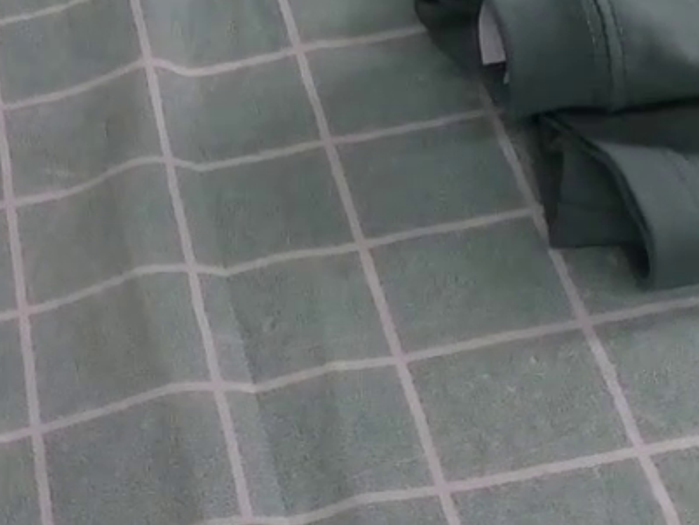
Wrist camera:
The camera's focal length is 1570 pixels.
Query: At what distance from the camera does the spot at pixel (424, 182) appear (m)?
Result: 0.436
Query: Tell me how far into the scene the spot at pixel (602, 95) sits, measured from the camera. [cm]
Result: 40.6
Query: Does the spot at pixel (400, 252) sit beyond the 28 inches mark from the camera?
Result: No
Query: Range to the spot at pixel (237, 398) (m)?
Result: 0.388
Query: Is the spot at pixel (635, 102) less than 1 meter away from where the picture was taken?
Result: Yes
